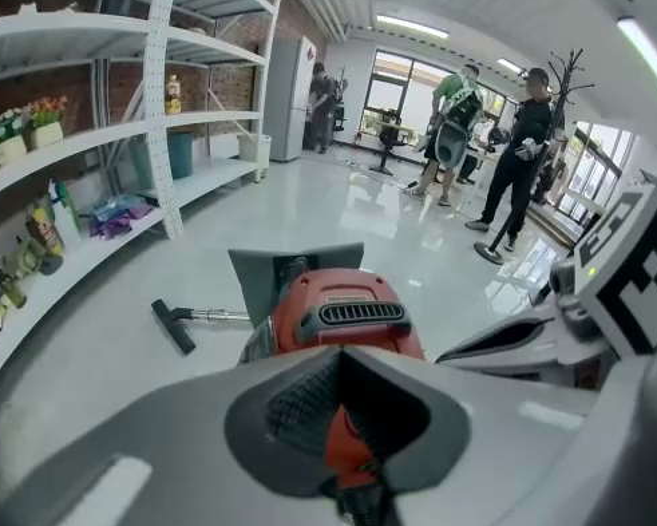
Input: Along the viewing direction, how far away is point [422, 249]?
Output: Around 1221 millimetres.
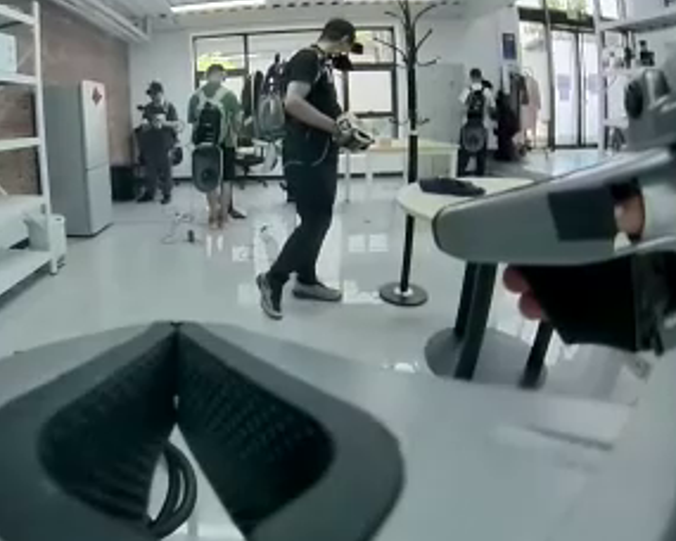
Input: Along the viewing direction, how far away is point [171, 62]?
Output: Around 4272 millimetres.
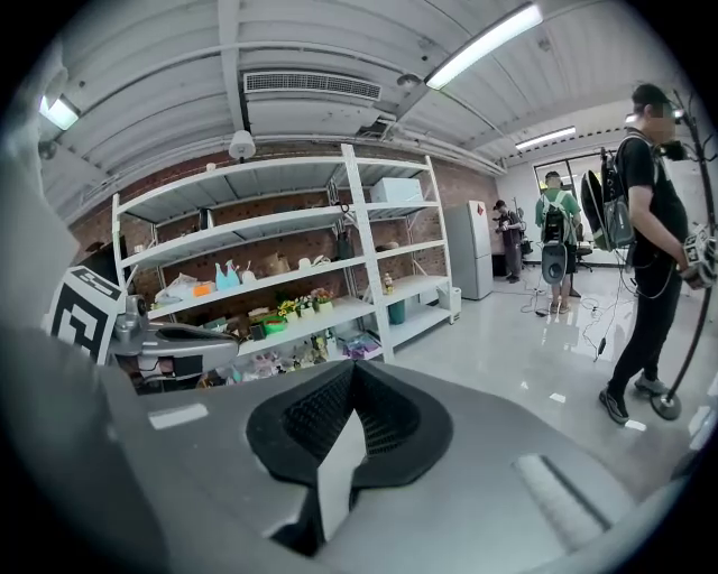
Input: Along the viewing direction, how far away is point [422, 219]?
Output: Around 2302 millimetres.
